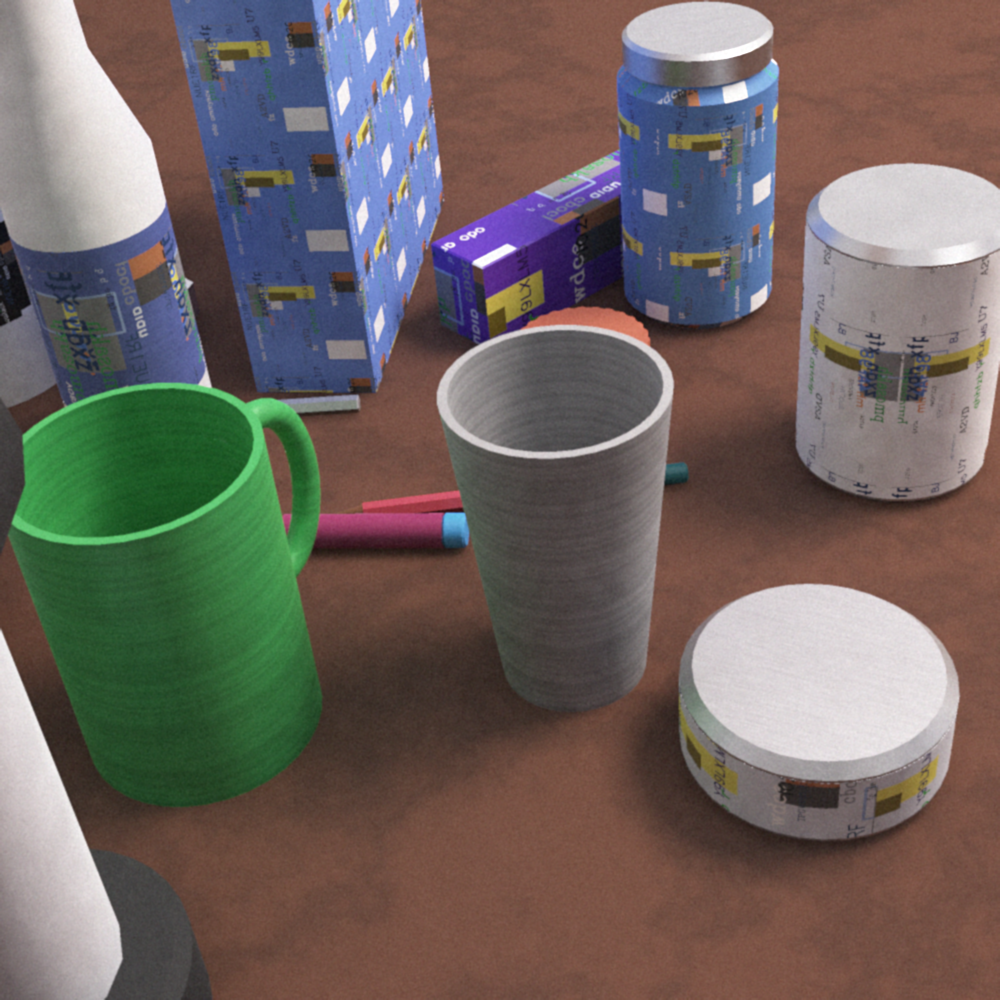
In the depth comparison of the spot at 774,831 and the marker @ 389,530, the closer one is the spot at 774,831.
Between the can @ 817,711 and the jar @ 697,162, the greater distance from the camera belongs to the jar.
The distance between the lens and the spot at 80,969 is 373 mm.
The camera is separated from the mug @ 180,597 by 428 mm.
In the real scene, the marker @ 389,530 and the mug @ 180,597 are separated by 147 mm, point to point.
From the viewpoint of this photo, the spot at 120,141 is 536 mm away.
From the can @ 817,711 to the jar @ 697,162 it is 274 mm.
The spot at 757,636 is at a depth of 469 mm.
